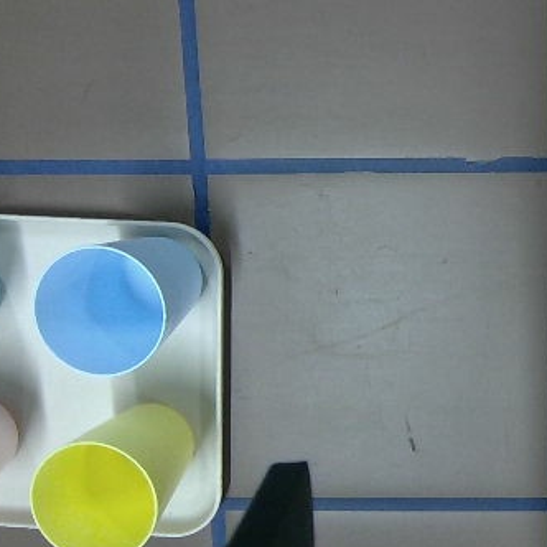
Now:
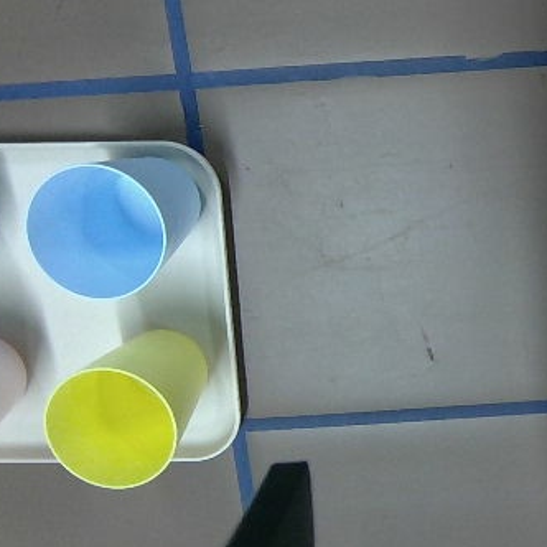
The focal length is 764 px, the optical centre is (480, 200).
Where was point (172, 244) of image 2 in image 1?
[171, 323]
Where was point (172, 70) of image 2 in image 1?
[186, 155]
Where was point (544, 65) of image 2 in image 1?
[539, 171]
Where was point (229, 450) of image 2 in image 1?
[208, 528]
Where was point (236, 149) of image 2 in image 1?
[241, 233]
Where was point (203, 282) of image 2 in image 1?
[198, 361]
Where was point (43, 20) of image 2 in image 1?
[70, 103]
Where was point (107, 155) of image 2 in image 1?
[118, 234]
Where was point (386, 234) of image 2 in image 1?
[378, 324]
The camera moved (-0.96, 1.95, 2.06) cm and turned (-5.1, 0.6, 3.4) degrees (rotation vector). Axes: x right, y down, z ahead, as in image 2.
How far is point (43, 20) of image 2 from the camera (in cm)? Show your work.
Match in image 1: (70, 103)
Lens distortion: small
Corrected for the turn = (70, 103) rotated by (5.1, -0.6, -3.4) degrees = (47, 58)
Parallax in y = 58 − 20 = 38 px
Pixels from centre = 58 − 200 = -142 px
Depth = (focal length × move down − pixels from centre × move ahead) / parallax = (764 × 1.95 − (-142) × 2.06) / 38 = (1489.8 − (-292.52)) / 38 = 1782.32 / 38 = 46.9 cm
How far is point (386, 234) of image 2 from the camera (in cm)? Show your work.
Match in image 1: (378, 324)
Lens distortion: small
Corrected for the turn = (378, 324) rotated by (5.1, -0.6, -3.4) degrees = (376, 261)
Parallax in y = 261 − 234 = 27 px
Pixels from centre = 261 − 200 = 61 px
Depth = (focal length × move down − pixels from centre × move ahead) / parallax = (764 × 1.95 − 61 × 2.06) / 27 = (1489.8 − 125.66) / 27 = 1364.14 / 27 = 50.5 cm
